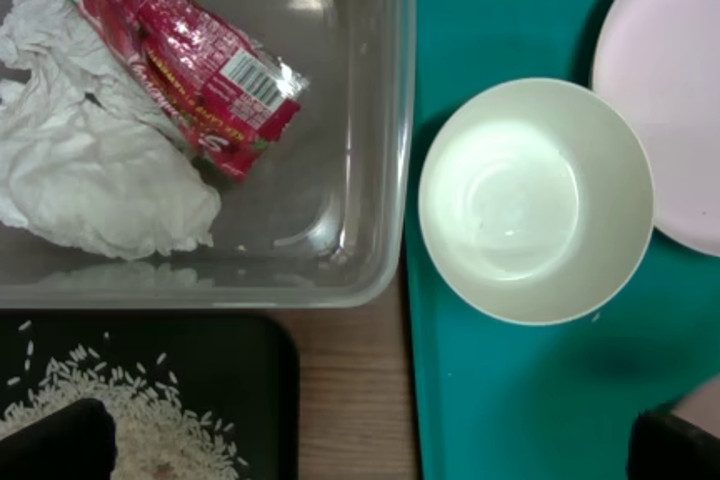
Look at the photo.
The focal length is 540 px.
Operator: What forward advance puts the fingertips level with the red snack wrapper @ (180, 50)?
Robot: About 7.5 inches.
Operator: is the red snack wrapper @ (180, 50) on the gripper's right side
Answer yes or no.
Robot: no
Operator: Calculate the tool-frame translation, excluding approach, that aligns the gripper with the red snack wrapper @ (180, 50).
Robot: Left 3.5 inches / up 1.6 inches.
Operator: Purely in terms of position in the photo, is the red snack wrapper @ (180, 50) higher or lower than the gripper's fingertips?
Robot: Higher.
